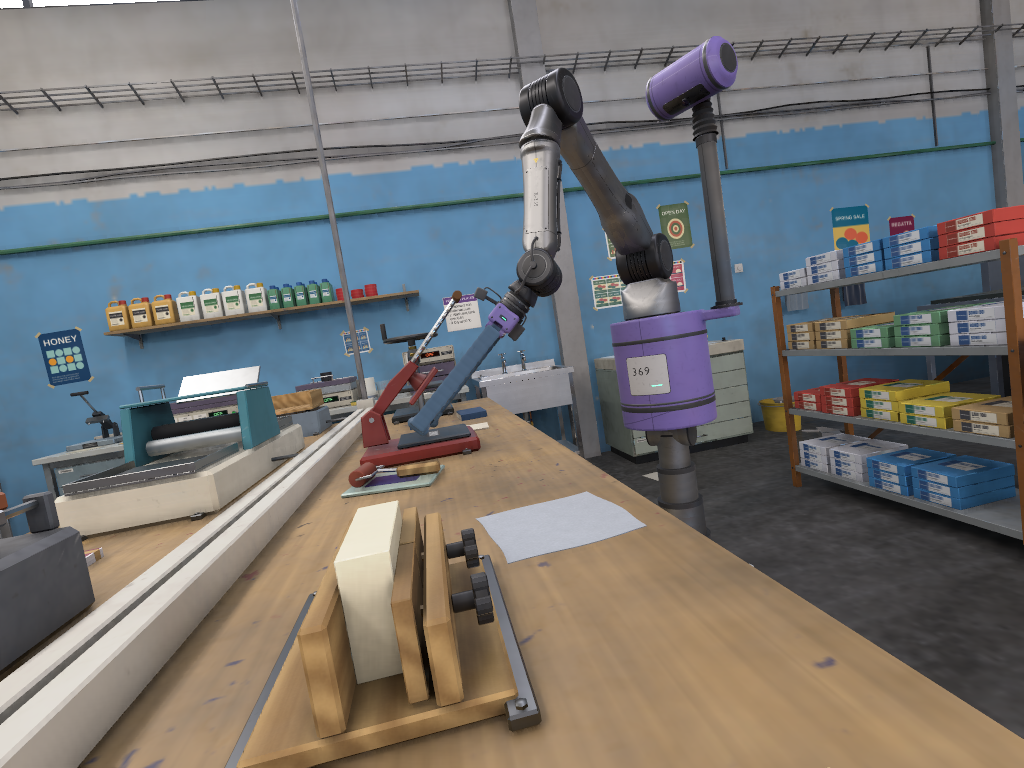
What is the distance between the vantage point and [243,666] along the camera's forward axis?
0.51 m

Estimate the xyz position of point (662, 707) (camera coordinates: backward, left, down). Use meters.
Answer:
(-0.366, -0.108, 0.231)

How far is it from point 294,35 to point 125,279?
96.21 inches

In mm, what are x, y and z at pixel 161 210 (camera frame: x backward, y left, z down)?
(-4161, 2849, -1410)

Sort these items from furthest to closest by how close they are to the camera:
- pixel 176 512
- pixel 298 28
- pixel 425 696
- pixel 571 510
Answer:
1. pixel 298 28
2. pixel 176 512
3. pixel 571 510
4. pixel 425 696

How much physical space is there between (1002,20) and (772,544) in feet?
21.33

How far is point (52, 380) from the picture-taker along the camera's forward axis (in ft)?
13.43

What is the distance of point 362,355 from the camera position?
4.48 meters

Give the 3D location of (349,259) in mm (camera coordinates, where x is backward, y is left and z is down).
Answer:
(-4422, 1404, -1076)

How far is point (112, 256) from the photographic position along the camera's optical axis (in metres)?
4.12

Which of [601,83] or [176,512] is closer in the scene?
[176,512]

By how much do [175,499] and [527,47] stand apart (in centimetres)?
470.7

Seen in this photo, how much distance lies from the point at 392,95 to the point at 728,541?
14.159 feet

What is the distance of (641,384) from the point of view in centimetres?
154.1

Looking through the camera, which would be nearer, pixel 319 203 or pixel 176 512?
pixel 176 512

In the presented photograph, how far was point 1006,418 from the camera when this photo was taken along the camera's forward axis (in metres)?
1.96

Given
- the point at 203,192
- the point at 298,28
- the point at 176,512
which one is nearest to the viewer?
the point at 176,512

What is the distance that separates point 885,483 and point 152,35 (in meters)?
5.96

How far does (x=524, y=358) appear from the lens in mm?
4540

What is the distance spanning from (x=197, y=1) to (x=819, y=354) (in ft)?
17.41

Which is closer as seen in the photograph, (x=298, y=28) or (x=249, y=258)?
(x=298, y=28)

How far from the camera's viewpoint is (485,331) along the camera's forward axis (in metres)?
1.08

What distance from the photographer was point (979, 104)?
5394 millimetres
